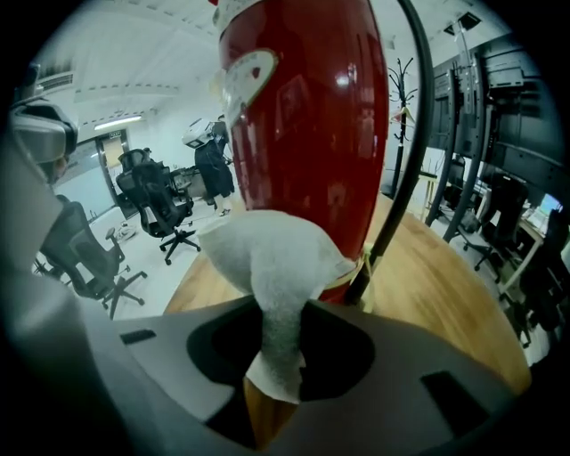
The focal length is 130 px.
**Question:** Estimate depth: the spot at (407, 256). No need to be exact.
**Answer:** 21 cm.

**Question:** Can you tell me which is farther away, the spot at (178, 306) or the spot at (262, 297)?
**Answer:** The spot at (178, 306).

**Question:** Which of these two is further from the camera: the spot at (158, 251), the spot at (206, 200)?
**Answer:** The spot at (206, 200).

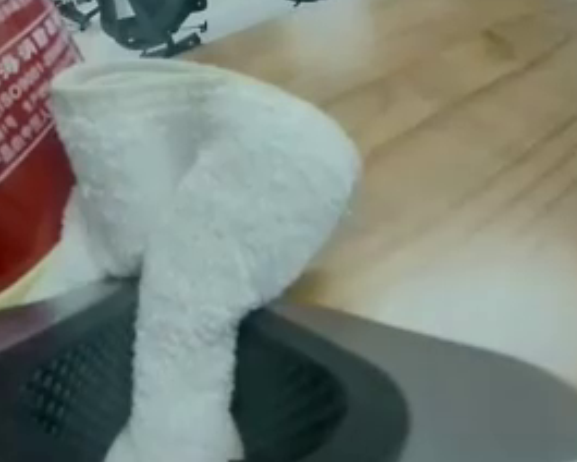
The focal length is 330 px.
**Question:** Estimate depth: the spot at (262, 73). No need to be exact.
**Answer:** 25 cm.

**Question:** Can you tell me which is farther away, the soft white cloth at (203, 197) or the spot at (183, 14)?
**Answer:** The spot at (183, 14).

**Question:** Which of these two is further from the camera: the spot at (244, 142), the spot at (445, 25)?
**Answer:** The spot at (445, 25).

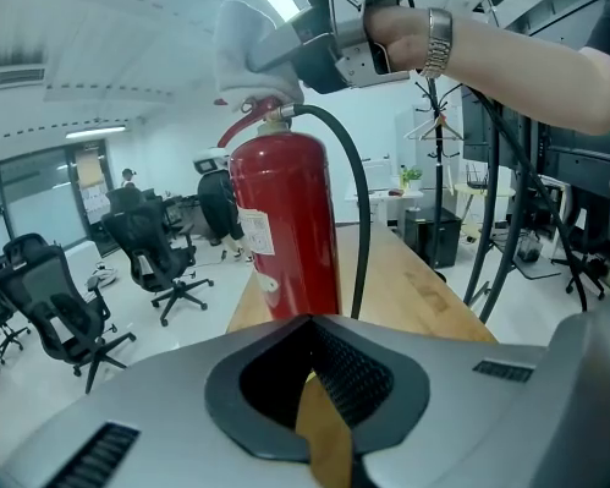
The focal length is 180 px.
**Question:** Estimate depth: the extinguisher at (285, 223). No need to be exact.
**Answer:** 20 cm.

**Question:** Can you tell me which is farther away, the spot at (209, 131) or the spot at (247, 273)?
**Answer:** The spot at (209, 131).

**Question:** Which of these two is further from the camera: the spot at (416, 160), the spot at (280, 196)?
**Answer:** The spot at (416, 160).

